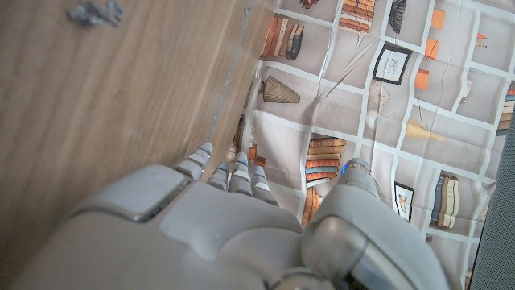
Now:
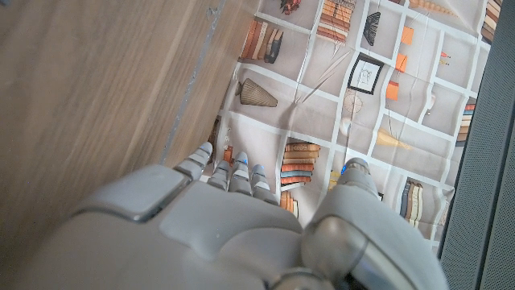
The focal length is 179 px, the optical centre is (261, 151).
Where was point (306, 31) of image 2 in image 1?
[327, 24]
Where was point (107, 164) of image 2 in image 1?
[167, 163]
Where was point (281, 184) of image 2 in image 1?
[306, 180]
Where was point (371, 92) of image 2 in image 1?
[398, 82]
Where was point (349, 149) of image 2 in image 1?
[377, 143]
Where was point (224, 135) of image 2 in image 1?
[248, 134]
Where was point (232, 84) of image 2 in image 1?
[255, 83]
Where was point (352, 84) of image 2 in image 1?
[378, 75]
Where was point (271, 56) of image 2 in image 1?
[293, 52]
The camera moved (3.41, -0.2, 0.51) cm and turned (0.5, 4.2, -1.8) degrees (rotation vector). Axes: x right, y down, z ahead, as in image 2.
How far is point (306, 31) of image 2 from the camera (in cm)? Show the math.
In image 1: (327, 24)
Lens distortion: small, but non-square pixels can throw off triangulation
Depth by eye ≈ 57.7 cm
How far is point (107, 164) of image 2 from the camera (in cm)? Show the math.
In image 1: (167, 163)
Lens distortion: small
Corrected for the turn = (167, 163) rotated by (-0.5, -4.2, 1.8) degrees = (149, 162)
Parallax in x = 149 - 107 = 42 px
Pixels from centre = 149 - 261 = -112 px
Depth = (focal length × move right - pixels from centre × move ahead) / parallax = (179 × 3.41 - (-112) × 0.51) / 42 = (610.39 - (-57.12)) / 42 = 667.51 / 42 = 15.9 cm
